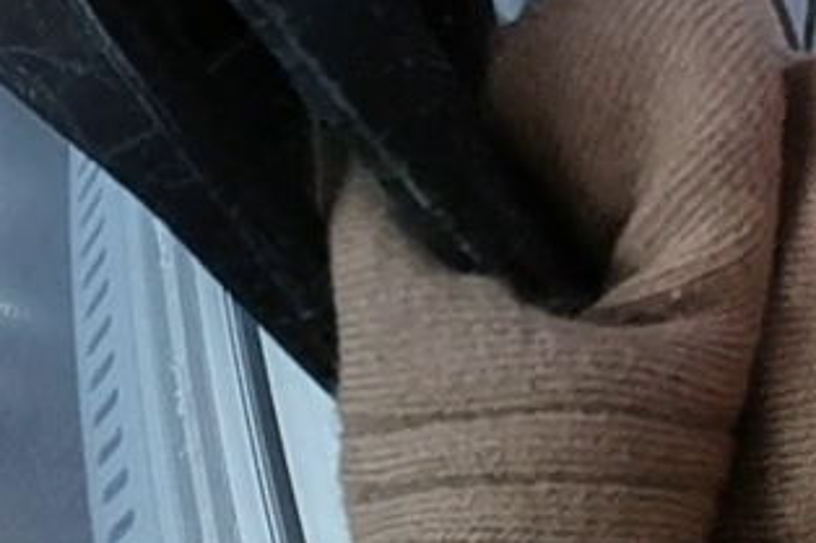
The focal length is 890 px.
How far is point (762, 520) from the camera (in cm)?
7.3
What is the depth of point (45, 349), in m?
0.250
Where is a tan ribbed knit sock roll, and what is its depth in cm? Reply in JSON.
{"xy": [536, 458], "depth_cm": 6.5}
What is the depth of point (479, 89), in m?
0.096
